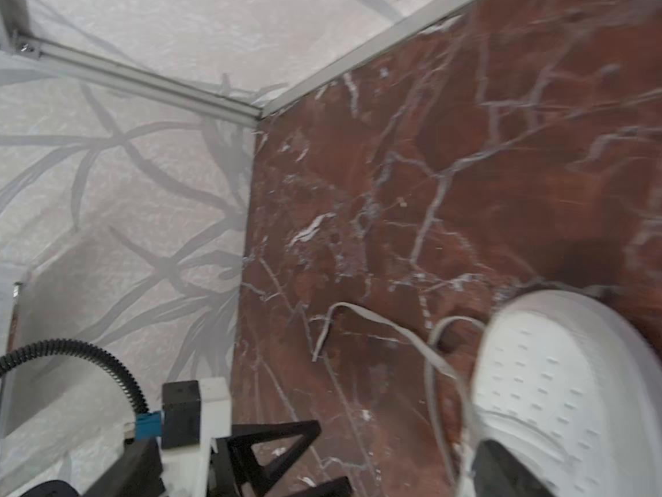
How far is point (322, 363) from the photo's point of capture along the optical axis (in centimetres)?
47.5

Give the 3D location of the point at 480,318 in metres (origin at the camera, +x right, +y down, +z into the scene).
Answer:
(0.114, 0.050, 0.306)

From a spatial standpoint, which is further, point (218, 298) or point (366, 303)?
point (218, 298)

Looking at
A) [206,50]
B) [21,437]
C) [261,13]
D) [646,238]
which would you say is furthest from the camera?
[21,437]

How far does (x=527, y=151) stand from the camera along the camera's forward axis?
0.938ft

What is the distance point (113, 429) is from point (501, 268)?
26.95 inches

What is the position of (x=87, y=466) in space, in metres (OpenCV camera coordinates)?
(-0.412, 0.343, 0.646)

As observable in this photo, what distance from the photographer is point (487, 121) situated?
1.031 feet

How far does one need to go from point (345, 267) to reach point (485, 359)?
229mm

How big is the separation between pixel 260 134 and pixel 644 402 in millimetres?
626

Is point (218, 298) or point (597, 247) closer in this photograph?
point (597, 247)

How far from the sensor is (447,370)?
31.9cm

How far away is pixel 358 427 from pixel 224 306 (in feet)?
1.407

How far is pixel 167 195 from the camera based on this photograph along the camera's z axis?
2.264ft

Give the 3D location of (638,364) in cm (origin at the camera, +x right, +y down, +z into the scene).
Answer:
(15.4, 5.4, 20.6)

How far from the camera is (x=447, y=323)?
33.1cm

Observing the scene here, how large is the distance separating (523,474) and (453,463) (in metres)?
0.267

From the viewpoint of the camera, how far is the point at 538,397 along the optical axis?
210mm

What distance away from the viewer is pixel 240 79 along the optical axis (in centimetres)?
63.2

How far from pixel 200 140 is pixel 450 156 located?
0.526 meters

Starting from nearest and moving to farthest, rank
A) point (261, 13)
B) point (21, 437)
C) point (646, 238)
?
point (646, 238) < point (261, 13) < point (21, 437)

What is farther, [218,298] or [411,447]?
[218,298]

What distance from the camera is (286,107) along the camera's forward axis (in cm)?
65.0
